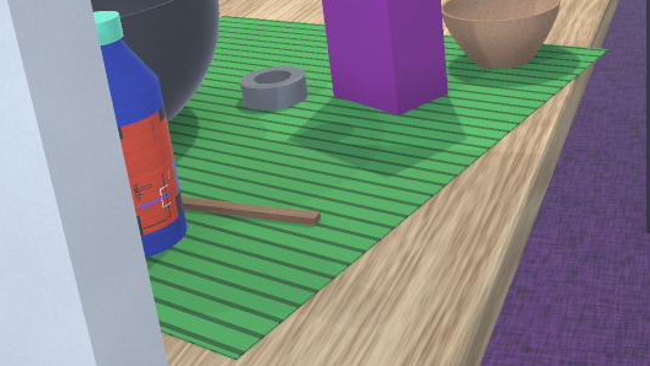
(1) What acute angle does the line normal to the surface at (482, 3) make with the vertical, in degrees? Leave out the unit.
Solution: 72
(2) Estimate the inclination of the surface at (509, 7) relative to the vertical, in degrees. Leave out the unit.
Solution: 23
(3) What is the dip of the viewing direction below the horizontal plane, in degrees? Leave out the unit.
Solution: 25
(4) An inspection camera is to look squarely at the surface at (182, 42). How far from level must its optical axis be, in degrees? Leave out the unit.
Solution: 7
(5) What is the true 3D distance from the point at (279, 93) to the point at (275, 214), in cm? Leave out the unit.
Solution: 19.8
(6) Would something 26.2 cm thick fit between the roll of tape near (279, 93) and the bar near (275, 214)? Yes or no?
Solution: no
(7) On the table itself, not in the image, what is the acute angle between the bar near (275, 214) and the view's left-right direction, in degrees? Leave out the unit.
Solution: 25
